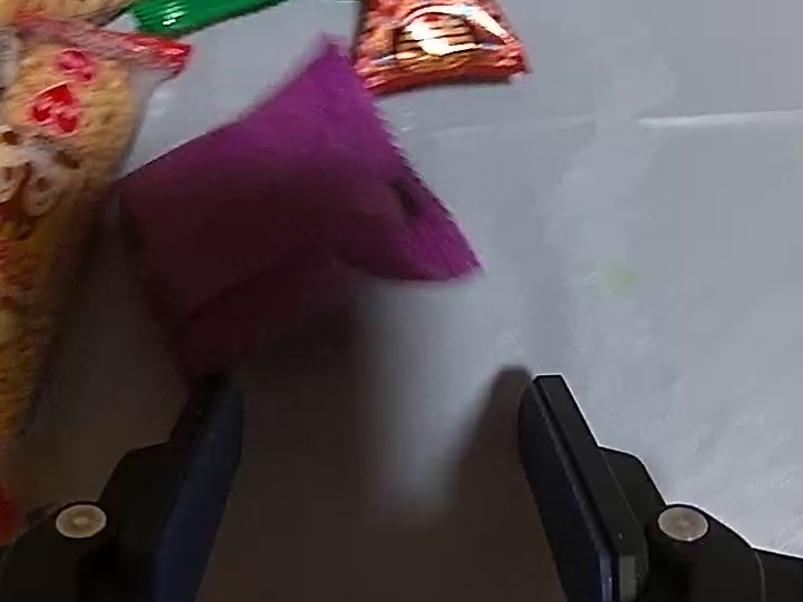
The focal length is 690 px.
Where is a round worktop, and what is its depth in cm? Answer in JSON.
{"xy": [774, 211], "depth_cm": 13.3}
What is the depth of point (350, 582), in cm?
11.8
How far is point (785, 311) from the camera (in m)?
0.126
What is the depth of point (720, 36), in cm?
14.9
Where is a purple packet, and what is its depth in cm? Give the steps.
Pixel: (290, 200)
Edges: (152, 312), (402, 154)
Apparent size = √((402 − 152)² + (312 − 154)²) = 296 px
Physical size ≈ 5.8 cm
Depth = focal length × physical size / apparent size = 690 × 5.8 / 296 = 13.5 cm
